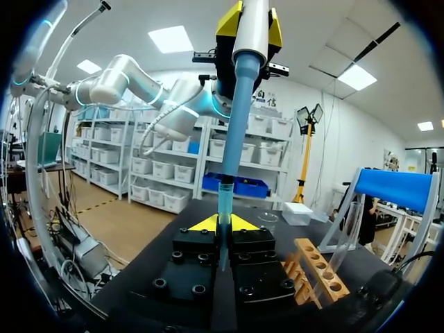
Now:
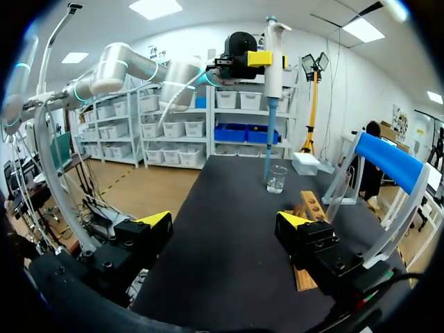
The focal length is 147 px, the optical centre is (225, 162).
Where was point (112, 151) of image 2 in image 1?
[99, 175]
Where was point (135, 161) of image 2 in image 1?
[119, 192]
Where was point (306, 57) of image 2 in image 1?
[302, 110]
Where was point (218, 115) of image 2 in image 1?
[209, 164]
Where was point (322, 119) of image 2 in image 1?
[314, 173]
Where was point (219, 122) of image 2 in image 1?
[209, 171]
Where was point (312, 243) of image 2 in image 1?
on the gripper
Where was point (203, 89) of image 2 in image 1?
[198, 135]
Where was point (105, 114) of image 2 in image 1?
[100, 135]
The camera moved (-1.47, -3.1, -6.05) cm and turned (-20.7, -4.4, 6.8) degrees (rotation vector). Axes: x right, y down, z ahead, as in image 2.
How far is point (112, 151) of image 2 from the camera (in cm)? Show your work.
Match in image 1: (99, 175)
Lens distortion: too large to triangulate
Depth ≈ 235.1 cm
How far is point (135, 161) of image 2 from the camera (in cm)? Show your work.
Match in image 1: (119, 192)
Lens distortion: too large to triangulate
Depth ≈ 228.5 cm
